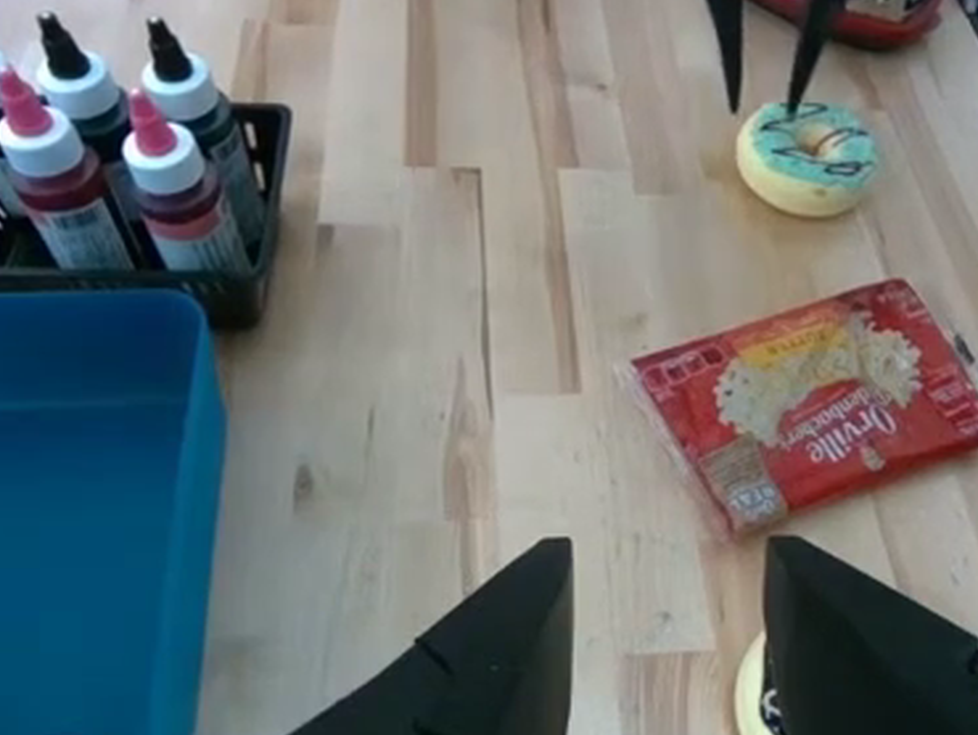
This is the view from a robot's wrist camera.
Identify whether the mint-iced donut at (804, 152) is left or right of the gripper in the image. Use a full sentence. Horizontally, the mint-iced donut at (804, 152) is offset from the gripper to the right.
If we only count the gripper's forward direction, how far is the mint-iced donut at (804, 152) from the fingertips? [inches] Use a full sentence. Ignoring sideways offset, the mint-iced donut at (804, 152) is ahead of the fingertips along the gripper's pointing direction by 16.3 inches.
